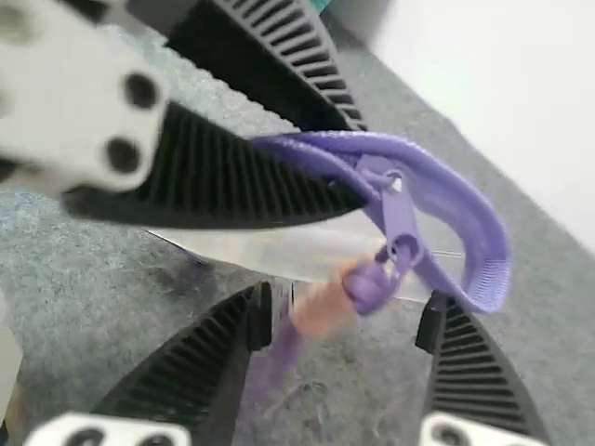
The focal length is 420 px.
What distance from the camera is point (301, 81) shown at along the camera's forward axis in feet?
0.356

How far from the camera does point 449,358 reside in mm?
96

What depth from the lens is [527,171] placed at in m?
0.480

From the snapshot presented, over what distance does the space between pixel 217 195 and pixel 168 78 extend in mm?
401

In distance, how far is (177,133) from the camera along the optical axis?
81 millimetres

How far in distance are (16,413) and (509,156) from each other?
509mm

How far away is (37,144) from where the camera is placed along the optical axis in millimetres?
59

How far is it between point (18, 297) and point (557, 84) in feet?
1.650

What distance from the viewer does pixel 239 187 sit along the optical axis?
9.1cm

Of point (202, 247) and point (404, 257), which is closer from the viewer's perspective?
point (404, 257)

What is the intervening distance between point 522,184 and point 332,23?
36.7cm

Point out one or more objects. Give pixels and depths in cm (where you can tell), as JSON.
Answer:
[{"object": "stationery", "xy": [321, 309]}, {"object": "slider", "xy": [399, 218], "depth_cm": 12.6}]

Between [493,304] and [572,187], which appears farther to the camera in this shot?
[572,187]

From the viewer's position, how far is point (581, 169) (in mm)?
435

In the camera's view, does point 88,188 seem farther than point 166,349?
No

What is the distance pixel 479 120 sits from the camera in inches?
20.09

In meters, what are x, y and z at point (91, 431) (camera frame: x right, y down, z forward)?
(-0.036, 0.034, 0.069)

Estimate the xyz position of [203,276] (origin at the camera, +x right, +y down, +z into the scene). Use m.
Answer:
(-0.075, 0.038, 0.303)
